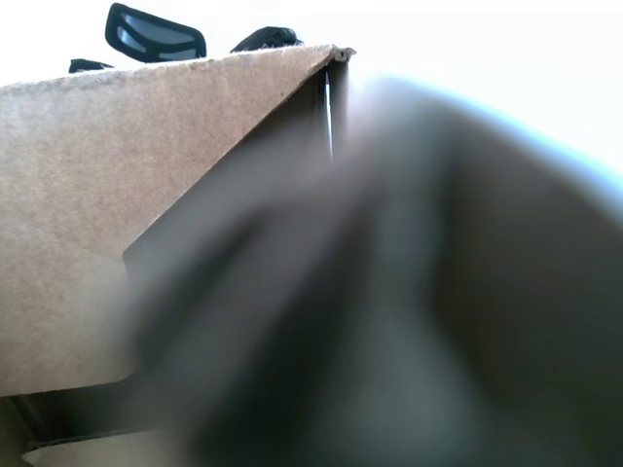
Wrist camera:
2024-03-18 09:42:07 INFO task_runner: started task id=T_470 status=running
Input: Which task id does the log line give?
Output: T_470
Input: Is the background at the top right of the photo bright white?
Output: Yes, the background there is bright white.
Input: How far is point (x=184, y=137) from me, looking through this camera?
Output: approximately 11 centimetres
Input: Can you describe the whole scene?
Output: A brown cardboard box with open flaps fills much of the left side, and a large, blurry dark grey shape close to the camera covers the lower middle and right. Behind the cardboard at the top, some black objects, one of which looks like the back of a mesh chair, stand out against a very bright white background.
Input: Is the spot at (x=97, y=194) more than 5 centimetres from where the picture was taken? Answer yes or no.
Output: yes
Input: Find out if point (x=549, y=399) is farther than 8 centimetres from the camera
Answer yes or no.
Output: yes
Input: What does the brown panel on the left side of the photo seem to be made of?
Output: It seems to be made of cardboard.
